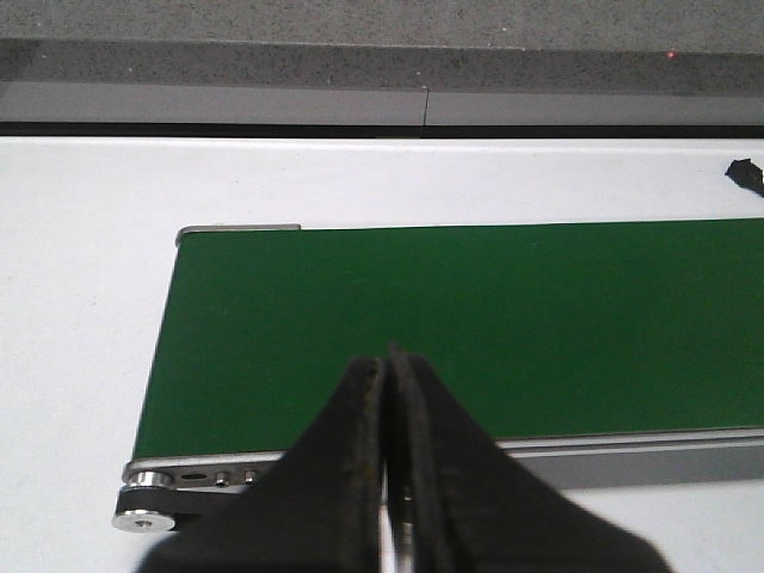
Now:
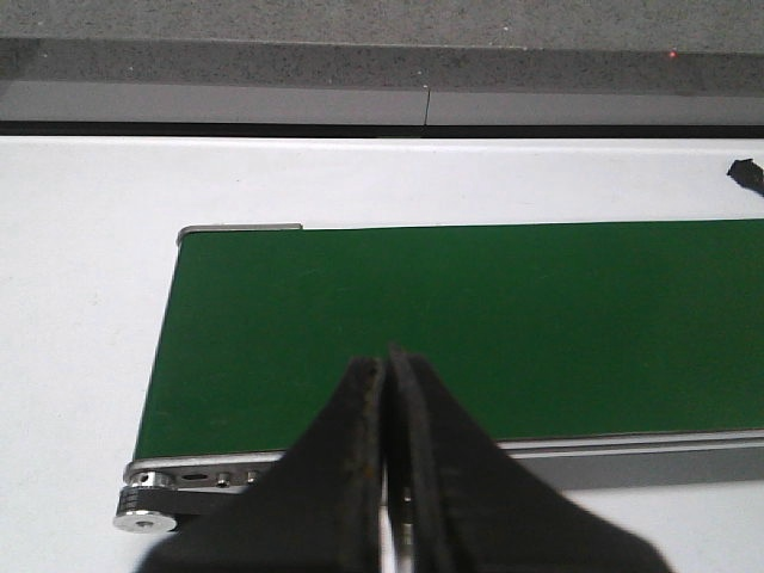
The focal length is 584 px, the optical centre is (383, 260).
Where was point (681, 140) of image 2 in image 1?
[679, 140]
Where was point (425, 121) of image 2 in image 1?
[424, 121]
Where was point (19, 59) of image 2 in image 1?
[18, 60]
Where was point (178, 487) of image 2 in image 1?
[177, 487]
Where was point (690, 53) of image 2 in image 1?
[688, 53]
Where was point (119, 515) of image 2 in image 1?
[118, 514]
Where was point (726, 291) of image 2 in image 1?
[724, 291]
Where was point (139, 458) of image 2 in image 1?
[137, 458]
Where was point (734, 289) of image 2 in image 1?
[732, 289]
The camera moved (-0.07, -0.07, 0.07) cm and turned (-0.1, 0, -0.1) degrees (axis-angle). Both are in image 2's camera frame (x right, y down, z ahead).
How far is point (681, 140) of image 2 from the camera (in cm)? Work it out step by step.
In image 1: (679, 140)
Lens distortion: small
Corrected for the turn = (679, 140) rotated by (0.1, 0, 0.1) degrees = (679, 139)
Disparity in x = 679 − 681 = -2 px, too small to triangulate
Depth by eye ≈ 57.7 cm
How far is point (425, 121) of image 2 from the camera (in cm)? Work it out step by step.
In image 1: (424, 121)
Lens distortion: small
Corrected for the turn = (424, 121) rotated by (0.1, 0, 0.1) degrees = (424, 120)
Disparity in x = 424 − 425 = -1 px, too small to triangulate
Depth by eye ≈ 56.2 cm
